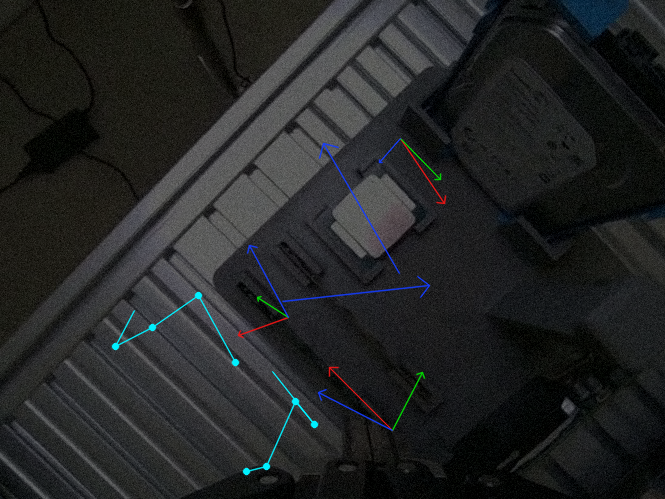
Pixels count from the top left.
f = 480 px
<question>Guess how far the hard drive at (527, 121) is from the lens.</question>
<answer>8.6 inches</answer>
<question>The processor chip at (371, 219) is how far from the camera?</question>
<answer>11.9 inches</answer>
